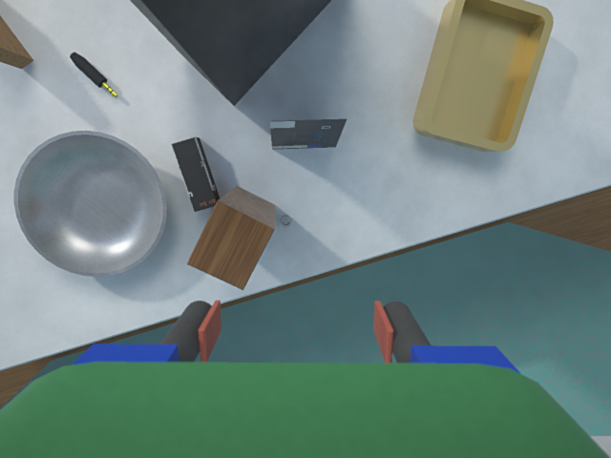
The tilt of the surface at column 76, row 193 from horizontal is 0 degrees.
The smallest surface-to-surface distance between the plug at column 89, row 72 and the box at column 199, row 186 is 5.7cm.
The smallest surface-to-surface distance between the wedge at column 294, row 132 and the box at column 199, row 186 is 5.5cm.
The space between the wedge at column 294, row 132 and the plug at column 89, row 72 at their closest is 12.4cm.
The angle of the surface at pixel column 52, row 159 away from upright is 44 degrees.
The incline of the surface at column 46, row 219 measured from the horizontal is 41 degrees.
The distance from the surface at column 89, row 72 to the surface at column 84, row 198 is 10.1cm.
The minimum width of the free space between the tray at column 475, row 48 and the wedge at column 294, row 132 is 6.7cm.
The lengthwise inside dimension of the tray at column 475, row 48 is 10.0cm.
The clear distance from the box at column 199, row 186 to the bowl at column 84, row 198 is 1.6cm.
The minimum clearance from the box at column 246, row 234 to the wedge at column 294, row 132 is 4.1cm.
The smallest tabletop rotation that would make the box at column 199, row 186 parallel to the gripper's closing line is 74 degrees.
